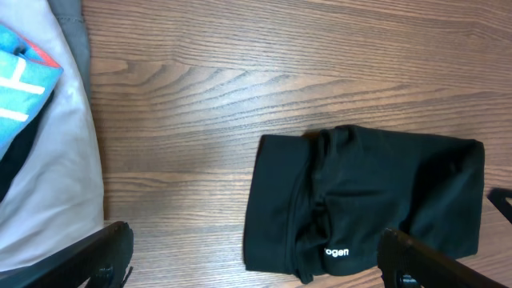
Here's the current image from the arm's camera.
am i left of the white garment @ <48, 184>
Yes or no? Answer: No.
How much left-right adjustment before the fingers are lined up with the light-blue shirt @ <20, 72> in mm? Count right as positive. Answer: -151
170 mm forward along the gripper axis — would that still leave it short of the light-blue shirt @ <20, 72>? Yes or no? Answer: No.
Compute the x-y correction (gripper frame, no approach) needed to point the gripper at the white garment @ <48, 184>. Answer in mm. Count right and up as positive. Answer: -180, -57
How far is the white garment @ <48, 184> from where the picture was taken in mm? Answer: 223
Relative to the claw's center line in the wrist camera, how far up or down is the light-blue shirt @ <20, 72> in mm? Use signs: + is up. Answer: 41
